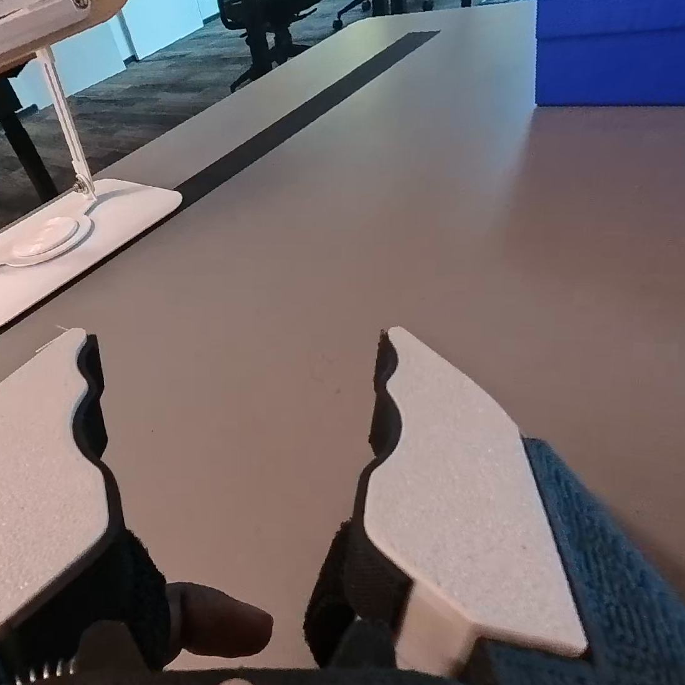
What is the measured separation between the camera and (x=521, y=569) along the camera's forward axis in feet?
0.236

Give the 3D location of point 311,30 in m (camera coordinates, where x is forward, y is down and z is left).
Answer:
(4.001, -2.378, 0.300)

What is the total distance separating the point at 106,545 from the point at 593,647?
0.202 feet

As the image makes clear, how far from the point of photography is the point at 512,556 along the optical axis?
0.073 metres

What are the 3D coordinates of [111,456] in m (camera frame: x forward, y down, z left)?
(0.234, 0.058, 0.118)

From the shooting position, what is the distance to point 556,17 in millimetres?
417

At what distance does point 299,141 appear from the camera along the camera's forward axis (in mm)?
506

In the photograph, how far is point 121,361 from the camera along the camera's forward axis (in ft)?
0.946

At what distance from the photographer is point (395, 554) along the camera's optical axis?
7.0 centimetres

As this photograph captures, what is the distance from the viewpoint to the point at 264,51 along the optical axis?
246.4 centimetres

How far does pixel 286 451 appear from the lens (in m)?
0.228

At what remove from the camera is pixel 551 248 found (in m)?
0.319

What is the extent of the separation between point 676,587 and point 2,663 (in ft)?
0.631

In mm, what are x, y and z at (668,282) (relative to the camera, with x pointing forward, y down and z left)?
(285, -27, -152)
